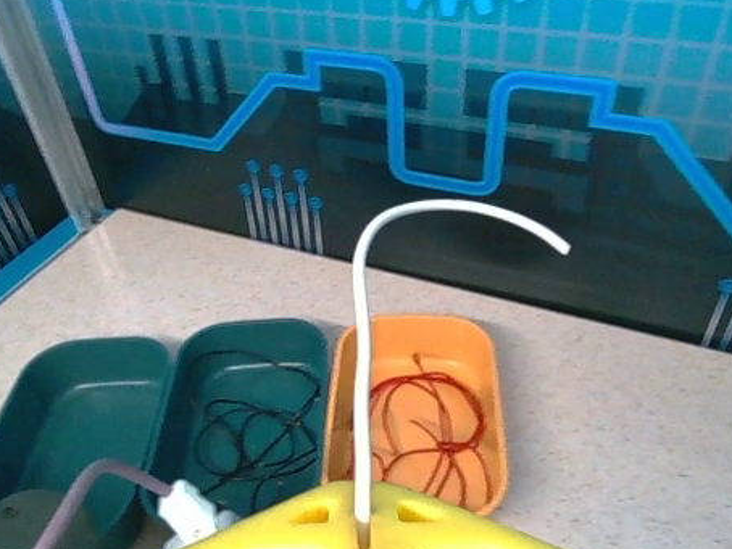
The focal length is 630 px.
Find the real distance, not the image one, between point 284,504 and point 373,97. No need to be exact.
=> 68 centimeters.
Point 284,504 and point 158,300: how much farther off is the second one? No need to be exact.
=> 76 centimeters.
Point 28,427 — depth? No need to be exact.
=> 66 centimeters.
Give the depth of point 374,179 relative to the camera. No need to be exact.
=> 79 centimeters.
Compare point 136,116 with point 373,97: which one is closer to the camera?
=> Point 373,97.
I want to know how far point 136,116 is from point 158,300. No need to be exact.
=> 27 centimeters.
